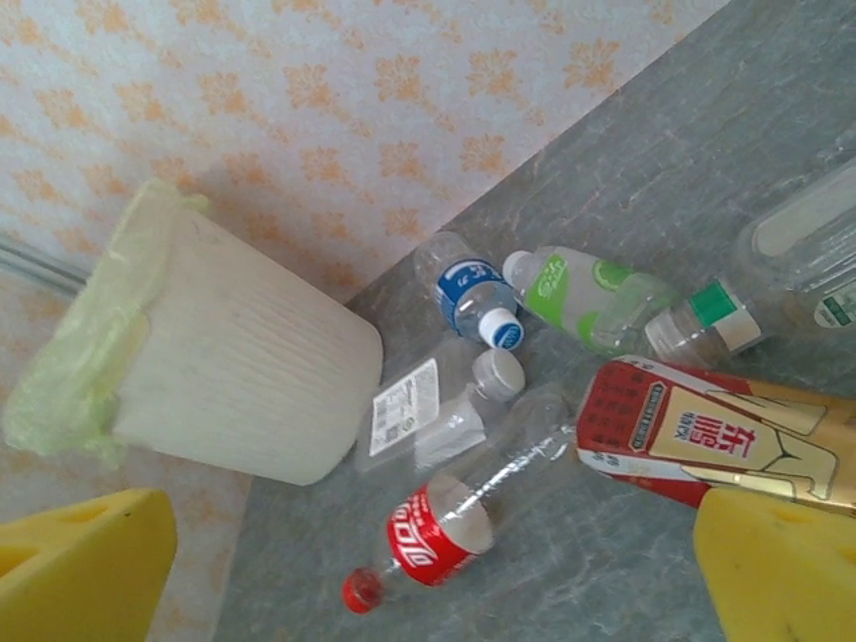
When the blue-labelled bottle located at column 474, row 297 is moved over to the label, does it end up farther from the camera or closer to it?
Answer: closer
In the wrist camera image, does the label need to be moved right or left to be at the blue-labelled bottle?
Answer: left
